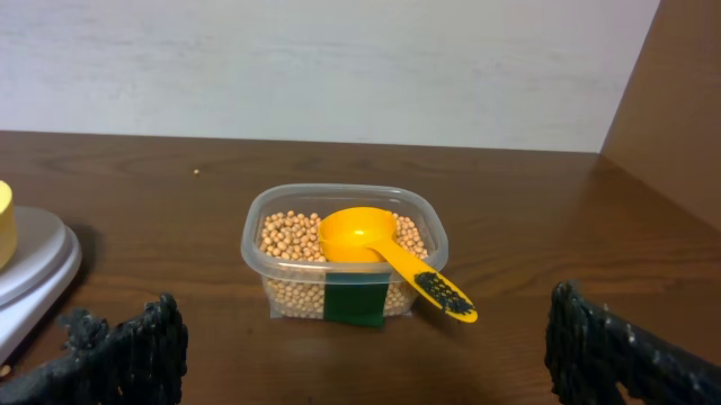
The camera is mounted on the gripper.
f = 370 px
Which way should I jog the tool to line it up with the scale near x=38, y=271, left or right? Tell me briefly. Left, as far as I can tell.
How deep is the yellow scoop near x=358, y=228 relative to the fingertips, in the gripper's pointing direction (cm)? Tell me briefly. 19.8 centimetres or so.
Give the along-axis distance from the fingertip plane to the scale near x=38, y=271. (in cm) Answer in a sentence. The scale near x=38, y=271 is 15.5 centimetres ahead.
Are the gripper and the yellow scoop near x=358, y=228 aligned to within 4.1 centimetres? Return a boolean. false
